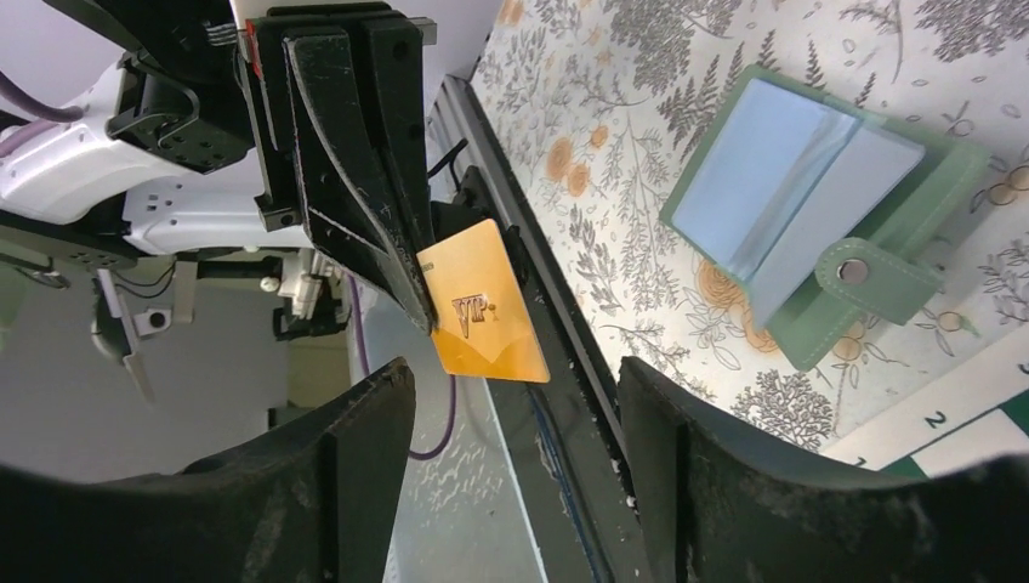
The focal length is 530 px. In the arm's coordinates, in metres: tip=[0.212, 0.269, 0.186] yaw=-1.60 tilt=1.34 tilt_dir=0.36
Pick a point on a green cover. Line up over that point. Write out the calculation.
Green cover: pixel (819, 310)
Spot straight below the gripper: (853, 385)
Error right in the picture ≈ 0.011 m, after correcting for the viewing angle (in raw pixels, the point is left of the landing spot)
Error up in the picture ≈ 0.028 m
Picture right, in the arm's axes = (cos(yaw), sin(yaw)) = (cos(-1.60), sin(-1.60)) = (-0.029, -1.000)
Picture up, in the arm's axes = (-sin(yaw), cos(yaw)) = (1.000, -0.029)
Move = error right * picture right + error up * picture up = 0.011 * (-0.029, -1.000) + 0.028 * (1.000, -0.029) = (0.028, -0.012) m
Target = tip + move = (0.212, 0.269) + (0.028, -0.012) = (0.240, 0.257) m
Distance to move = sqrt(0.028^2 + (-0.012)^2) = 0.030 m
Lined up before moving (within 0.02 m)? 0.030 >= 0.02, so no
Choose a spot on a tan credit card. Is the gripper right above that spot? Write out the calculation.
Tan credit card: pixel (483, 337)
Spot straight below the gripper: (853, 385)
Error right in the picture ≈ -0.038 m
Error up in the picture ≈ 0.014 m
Picture right, in the arm's axes = (cos(yaw), sin(yaw)) = (cos(-1.60), sin(-1.60)) = (-0.029, -1.000)
Picture up, in the arm's axes = (-sin(yaw), cos(yaw)) = (1.000, -0.029)
Move = error right * picture right + error up * picture up = -0.038 * (-0.029, -1.000) + 0.014 * (1.000, -0.029) = (0.015, 0.038) m
Target = tip + move = (0.212, 0.269) + (0.015, 0.038) = (0.227, 0.307) m
Distance to move = sqrt(0.015^2 + 0.038^2) = 0.041 m
Lined up (within 0.02 m)? 0.041 >= 0.02, so no
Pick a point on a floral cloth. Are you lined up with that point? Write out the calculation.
Floral cloth: pixel (606, 73)
Spot straight below the gripper: (853, 385)
Error right in the picture ≈ -0.150 m
Error up in the picture ≈ 0.261 m
Picture right, in the arm's axes = (cos(yaw), sin(yaw)) = (cos(-1.60), sin(-1.60)) = (-0.029, -1.000)
Picture up, in the arm's axes = (-sin(yaw), cos(yaw)) = (1.000, -0.029)
Move = error right * picture right + error up * picture up = -0.150 * (-0.029, -1.000) + 0.261 * (1.000, -0.029) = (0.265, 0.142) m
Target = tip + move = (0.212, 0.269) + (0.265, 0.142) = (0.477, 0.411) m
Distance to move = sqrt(0.265^2 + 0.142^2) = 0.301 m
Lined up (within 0.02 m)? 0.301 >= 0.02, so no
